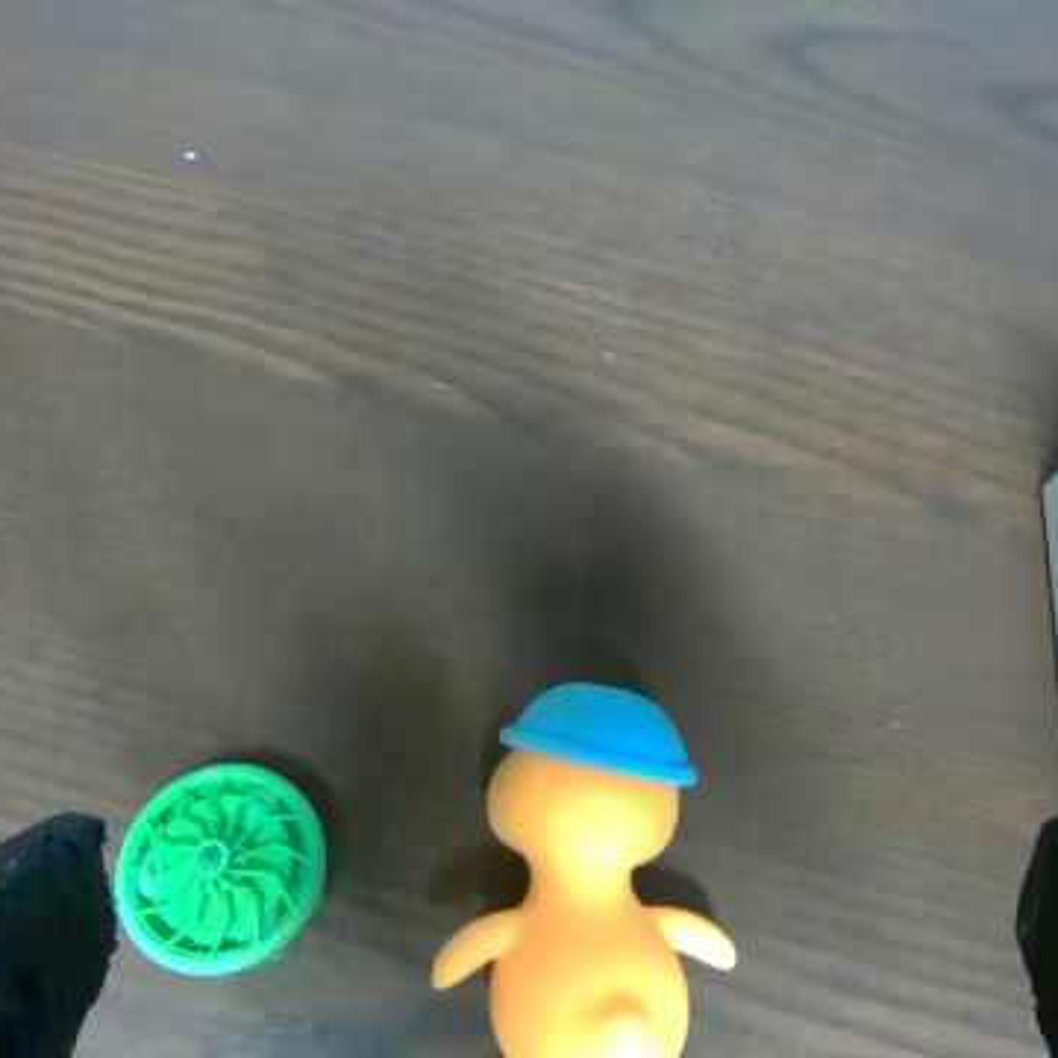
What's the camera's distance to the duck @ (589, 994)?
21.9 cm

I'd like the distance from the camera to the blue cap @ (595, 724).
25.1 cm

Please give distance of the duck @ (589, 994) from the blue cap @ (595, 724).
6.5 cm

